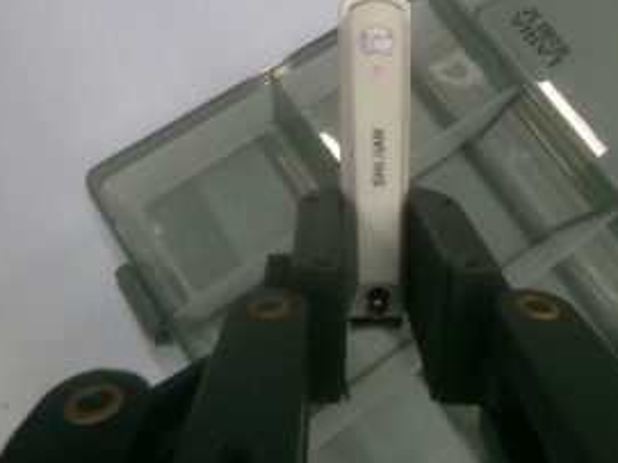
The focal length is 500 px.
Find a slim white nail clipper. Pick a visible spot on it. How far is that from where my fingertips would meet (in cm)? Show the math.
Where the fingertips would meet: at (366, 222), depth ≈ 11.2 cm
Slim white nail clipper: at (372, 28), depth ≈ 8.4 cm
Forward = object depth - fingertip depth = 8.4 - 11.2 = -2.8 cm
Right of the fingertips ≈ -0.1 cm
Down from the fingertips ≈ -3.5 cm
Straight-line distance = √(forward² + right² + down²) = √((-2.8)² + (-0.1)² + (-3.5)²) = 4.5 cm
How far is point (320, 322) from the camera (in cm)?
7.3
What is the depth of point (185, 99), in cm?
19.5
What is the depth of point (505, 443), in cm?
6.5
